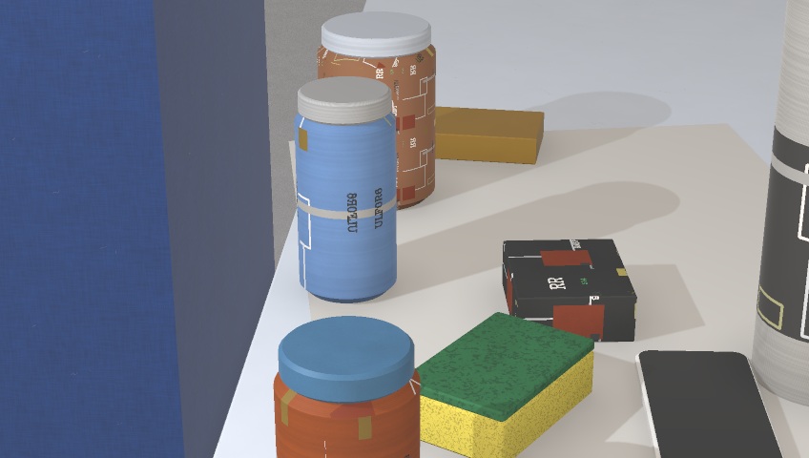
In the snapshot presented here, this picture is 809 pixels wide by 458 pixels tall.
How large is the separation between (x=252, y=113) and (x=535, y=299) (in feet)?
5.38

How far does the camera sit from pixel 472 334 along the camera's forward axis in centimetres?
86.6

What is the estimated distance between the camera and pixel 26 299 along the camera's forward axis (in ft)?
6.30

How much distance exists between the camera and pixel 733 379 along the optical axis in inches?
34.31

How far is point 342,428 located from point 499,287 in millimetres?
337

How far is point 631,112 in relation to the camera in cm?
135.3

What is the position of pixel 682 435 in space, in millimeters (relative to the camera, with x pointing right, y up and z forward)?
(152, -113, 813)

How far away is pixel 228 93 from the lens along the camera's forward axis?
227.4cm

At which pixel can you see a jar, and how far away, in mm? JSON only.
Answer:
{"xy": [346, 188], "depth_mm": 948}

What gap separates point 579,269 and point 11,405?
122.4cm

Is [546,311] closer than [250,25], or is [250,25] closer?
[546,311]

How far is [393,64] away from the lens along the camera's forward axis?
1085mm

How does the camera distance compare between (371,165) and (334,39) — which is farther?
(334,39)

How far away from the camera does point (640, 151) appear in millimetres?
1255

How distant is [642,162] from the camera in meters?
1.23

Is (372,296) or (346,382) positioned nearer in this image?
(346,382)

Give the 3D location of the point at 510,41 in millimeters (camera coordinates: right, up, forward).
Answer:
(112, 197, 1569)

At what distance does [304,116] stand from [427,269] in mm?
156

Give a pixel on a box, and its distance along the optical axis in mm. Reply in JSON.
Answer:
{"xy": [488, 135], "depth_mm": 1226}
